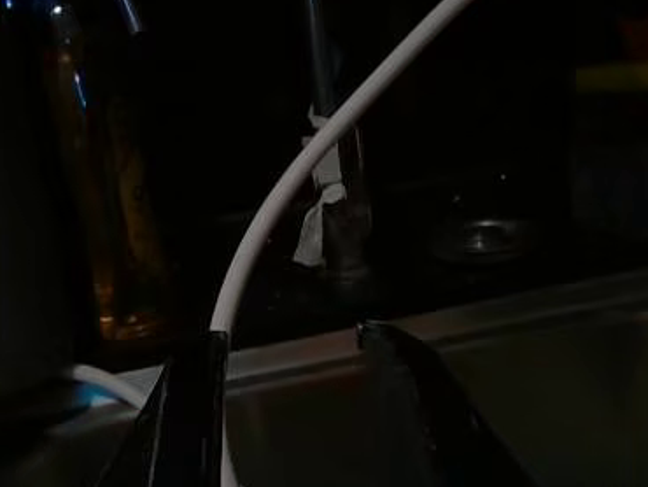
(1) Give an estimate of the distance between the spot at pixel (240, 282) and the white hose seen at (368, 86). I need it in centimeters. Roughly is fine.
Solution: 12
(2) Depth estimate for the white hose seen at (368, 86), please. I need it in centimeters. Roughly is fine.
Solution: 37
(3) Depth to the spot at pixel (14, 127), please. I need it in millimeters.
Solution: 389
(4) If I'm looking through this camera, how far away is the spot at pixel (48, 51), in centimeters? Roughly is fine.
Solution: 42
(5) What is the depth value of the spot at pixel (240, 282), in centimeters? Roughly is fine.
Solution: 34
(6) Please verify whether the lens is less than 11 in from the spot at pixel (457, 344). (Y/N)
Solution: N.
